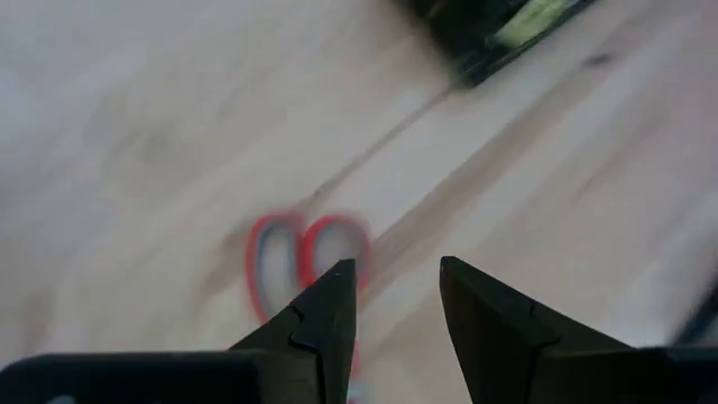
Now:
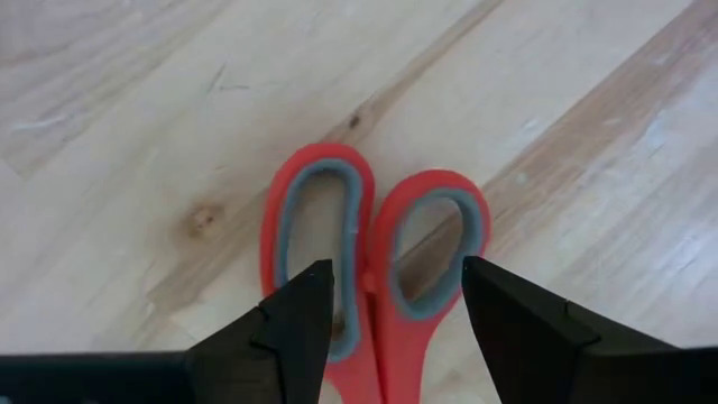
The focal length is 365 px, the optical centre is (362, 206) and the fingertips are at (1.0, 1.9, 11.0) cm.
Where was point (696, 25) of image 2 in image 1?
[493, 155]
